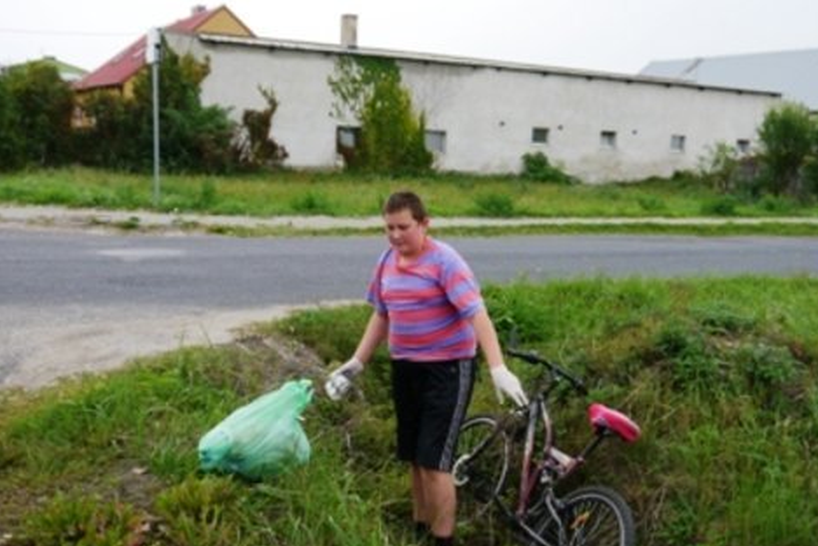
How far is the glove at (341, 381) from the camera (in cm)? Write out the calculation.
Edges: (360, 361), (327, 396)
Actual span ~ 18.4 cm
Span in the image = sqrt((360 - 327)**2 + (396 - 361)**2) = 48 px
Focal length ~ 920 px
Depth = focal length * actual span / span in the image = 920 * 18.4 / 48 = 352.7 cm
